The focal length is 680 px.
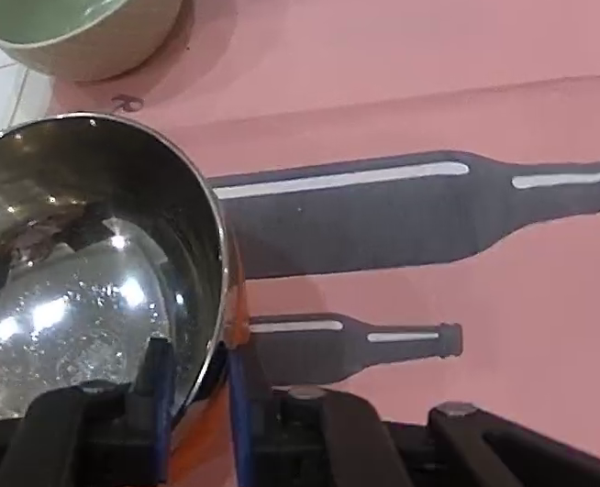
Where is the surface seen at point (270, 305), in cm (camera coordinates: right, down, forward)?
(-1.0, 2.1, 23.2)

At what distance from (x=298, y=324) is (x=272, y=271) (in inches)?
0.88

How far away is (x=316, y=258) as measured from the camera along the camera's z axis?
23.6 cm

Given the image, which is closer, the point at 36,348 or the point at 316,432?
the point at 316,432

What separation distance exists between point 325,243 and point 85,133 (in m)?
0.092

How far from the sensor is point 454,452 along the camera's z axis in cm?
8.3

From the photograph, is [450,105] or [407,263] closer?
[407,263]

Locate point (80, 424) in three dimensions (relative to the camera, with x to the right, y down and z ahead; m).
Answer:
(-0.028, 0.024, 0.085)

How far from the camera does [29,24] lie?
30.2 centimetres

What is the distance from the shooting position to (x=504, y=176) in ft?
0.751

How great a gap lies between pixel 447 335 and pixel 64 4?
0.240m

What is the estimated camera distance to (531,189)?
0.738 ft

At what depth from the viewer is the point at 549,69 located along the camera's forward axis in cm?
24.2

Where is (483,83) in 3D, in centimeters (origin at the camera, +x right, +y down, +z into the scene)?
(7.0, -5.8, 24.7)

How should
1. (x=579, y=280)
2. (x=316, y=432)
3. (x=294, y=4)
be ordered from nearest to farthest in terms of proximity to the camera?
(x=316, y=432) → (x=579, y=280) → (x=294, y=4)

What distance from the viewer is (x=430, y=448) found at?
89 mm

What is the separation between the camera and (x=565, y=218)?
21.7cm

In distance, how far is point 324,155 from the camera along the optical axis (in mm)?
252

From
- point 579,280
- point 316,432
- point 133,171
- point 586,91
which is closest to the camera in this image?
point 316,432

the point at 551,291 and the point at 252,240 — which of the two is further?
the point at 252,240

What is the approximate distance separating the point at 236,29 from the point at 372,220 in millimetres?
116

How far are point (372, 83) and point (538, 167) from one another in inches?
2.88

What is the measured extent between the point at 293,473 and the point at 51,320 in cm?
12.2
